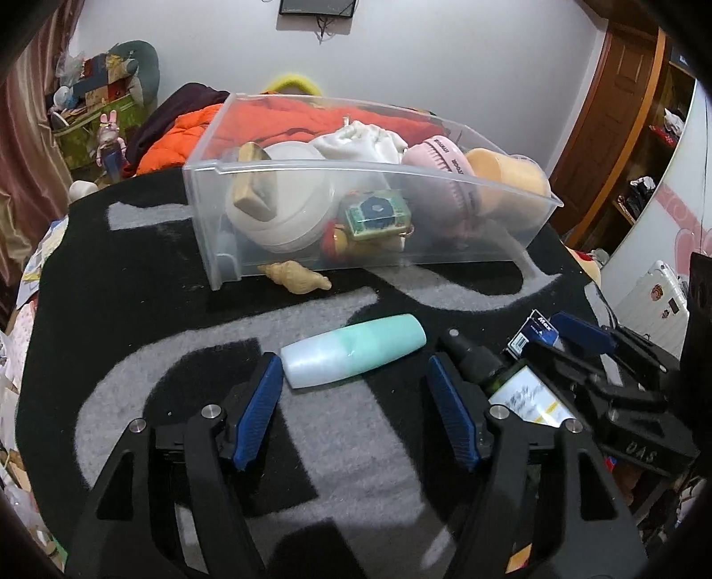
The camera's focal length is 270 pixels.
The picture puts the point at (446,463) at a depth of 101 mm.
The point at (446,463) and the point at (314,413) are 65 mm apart.
Along the camera's viewing axis, the point at (289,480) is 87 mm out.
The point at (312,182) and the point at (318,430) are 106 mm apart.
The z-distance from the camera to the point at (503,84) is 1311 mm.
In camera coordinates, the point at (353,331) has a depth of 128 mm.
The point at (312,182) lies at roughly 113 mm from the camera.
The distance from the camera to the point at (318,430) comes out to 103 mm.
